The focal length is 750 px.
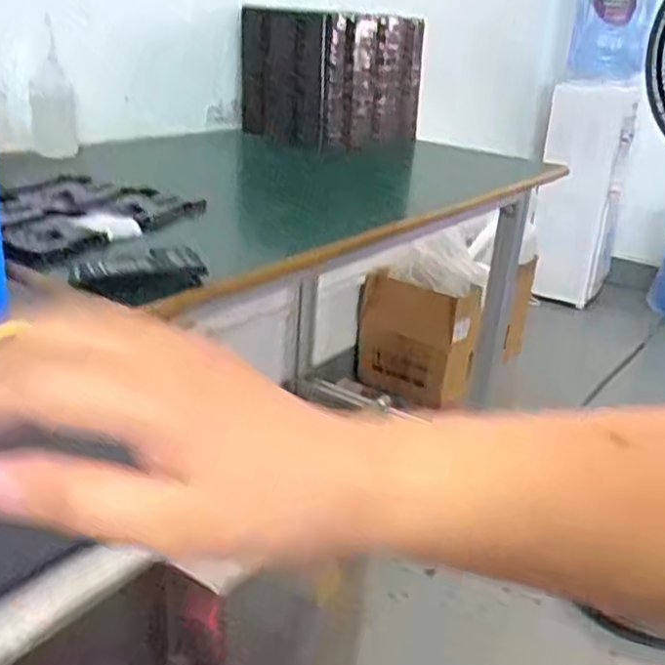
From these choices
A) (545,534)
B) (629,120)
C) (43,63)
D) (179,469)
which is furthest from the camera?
(629,120)

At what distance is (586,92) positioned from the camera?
242.0cm

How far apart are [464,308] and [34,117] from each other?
1.13 meters

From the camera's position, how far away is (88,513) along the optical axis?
21.6cm

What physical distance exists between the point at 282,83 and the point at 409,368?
927mm

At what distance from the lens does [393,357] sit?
202.2cm

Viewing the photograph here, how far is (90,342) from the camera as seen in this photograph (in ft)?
0.75

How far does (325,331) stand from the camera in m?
2.06

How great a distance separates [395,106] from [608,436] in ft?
4.09

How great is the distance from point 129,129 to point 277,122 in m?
0.30

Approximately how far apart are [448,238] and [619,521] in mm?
1646

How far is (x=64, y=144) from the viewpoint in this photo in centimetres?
113.0

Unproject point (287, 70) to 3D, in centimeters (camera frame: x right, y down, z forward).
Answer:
(-7.8, -45.9, 131.9)

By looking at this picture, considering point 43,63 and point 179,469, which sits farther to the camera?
point 43,63

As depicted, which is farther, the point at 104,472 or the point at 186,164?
the point at 186,164

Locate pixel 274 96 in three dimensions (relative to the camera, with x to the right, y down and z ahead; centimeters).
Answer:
(-10.4, -42.8, 136.1)

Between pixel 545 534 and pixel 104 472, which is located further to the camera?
pixel 545 534

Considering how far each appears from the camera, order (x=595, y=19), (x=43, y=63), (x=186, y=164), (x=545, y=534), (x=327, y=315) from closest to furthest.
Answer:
(x=545, y=534), (x=43, y=63), (x=186, y=164), (x=327, y=315), (x=595, y=19)

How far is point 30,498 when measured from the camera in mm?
216

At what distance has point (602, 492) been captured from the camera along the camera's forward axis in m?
0.26

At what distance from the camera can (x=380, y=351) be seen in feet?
6.63

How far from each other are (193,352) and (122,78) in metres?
1.31

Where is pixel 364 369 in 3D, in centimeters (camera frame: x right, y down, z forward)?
(9.0, 10.3, 207.1)
